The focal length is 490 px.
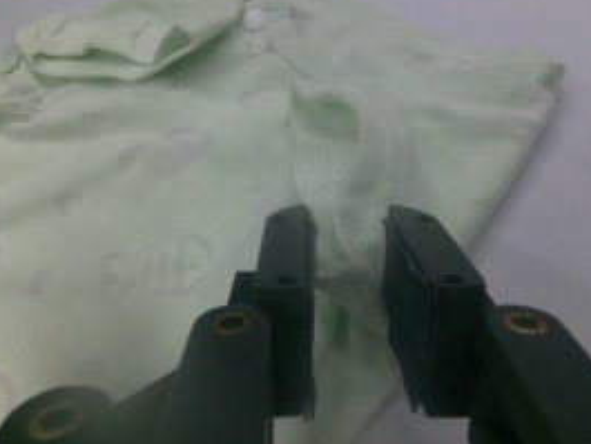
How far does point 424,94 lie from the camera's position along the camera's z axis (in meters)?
0.149

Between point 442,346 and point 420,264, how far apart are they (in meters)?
0.013

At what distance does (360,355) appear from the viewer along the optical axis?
97 millimetres

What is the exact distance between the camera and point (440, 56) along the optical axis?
16.6 centimetres

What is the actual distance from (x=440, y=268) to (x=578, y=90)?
0.114m

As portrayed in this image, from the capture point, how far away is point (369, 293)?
3.84 inches

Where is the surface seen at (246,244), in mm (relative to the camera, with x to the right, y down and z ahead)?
(-14, 6, 140)

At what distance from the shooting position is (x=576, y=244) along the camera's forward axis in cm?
12.6

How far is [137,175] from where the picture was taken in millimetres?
161

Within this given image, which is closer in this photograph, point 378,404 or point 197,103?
point 378,404

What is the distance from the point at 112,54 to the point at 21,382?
122mm

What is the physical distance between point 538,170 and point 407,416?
8.0 cm

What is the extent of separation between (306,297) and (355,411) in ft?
0.120

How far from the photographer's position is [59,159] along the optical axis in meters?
0.170

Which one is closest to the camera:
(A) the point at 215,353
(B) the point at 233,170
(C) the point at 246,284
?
(A) the point at 215,353

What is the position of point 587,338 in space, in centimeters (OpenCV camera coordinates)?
(7.0, 2.8, 11.4)

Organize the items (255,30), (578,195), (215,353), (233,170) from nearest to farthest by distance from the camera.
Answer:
(215,353) < (578,195) < (233,170) < (255,30)

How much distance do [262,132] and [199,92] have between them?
0.108ft

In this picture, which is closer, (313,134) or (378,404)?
(378,404)

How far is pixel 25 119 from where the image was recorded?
18.2 centimetres

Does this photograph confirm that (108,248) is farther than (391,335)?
Yes

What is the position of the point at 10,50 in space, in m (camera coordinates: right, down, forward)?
(-0.121, -0.073, 0.206)

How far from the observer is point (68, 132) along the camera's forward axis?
0.176m
